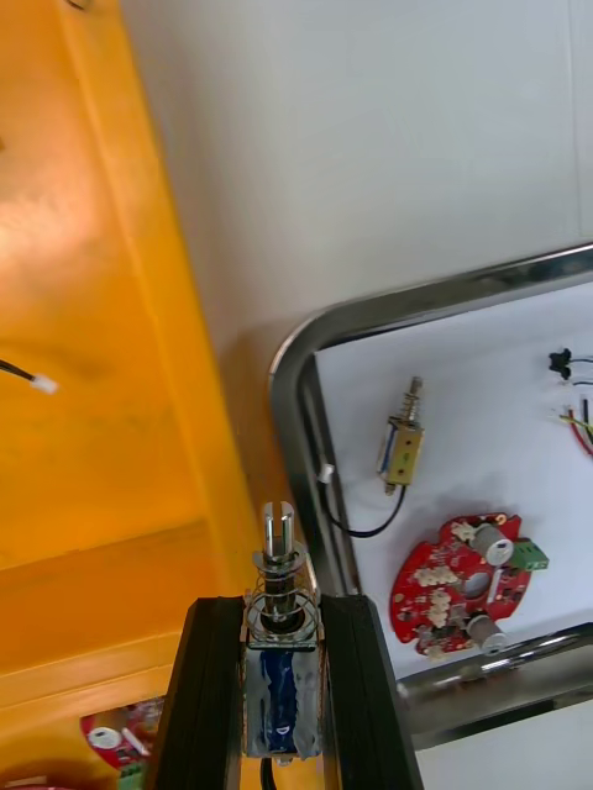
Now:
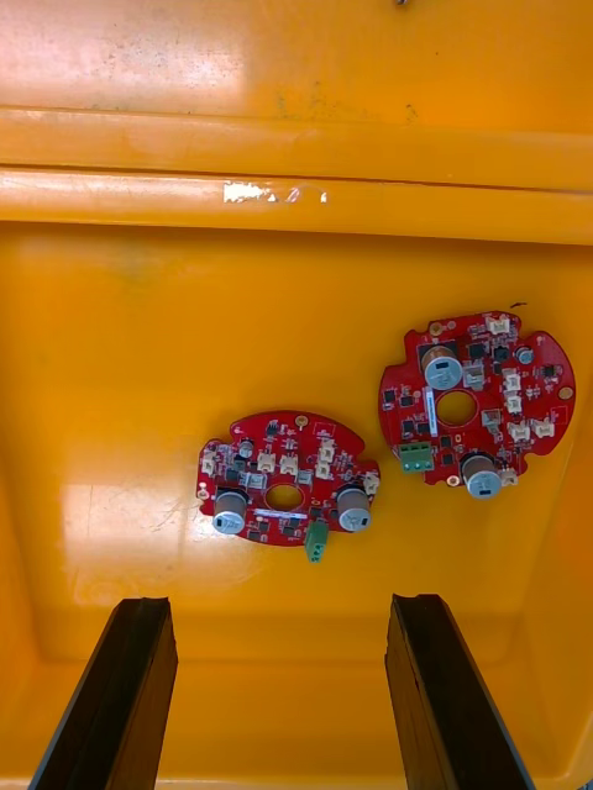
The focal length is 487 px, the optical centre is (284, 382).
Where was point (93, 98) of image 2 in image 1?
out of view
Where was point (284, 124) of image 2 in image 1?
out of view
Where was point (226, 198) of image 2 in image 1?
out of view
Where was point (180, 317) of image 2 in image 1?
out of view
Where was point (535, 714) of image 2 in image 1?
out of view
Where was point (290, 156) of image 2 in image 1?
out of view
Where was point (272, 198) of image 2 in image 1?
out of view
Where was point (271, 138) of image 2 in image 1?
out of view
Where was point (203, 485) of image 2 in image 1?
out of view
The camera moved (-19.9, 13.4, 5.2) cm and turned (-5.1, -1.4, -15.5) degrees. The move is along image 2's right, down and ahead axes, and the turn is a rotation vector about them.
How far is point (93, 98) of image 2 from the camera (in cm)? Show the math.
In image 1: out of view, so can't triangulate
Estimated depth ≈ 19.1 cm
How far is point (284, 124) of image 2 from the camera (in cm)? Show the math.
In image 1: out of view, so can't triangulate
Estimated depth ≈ 13.9 cm
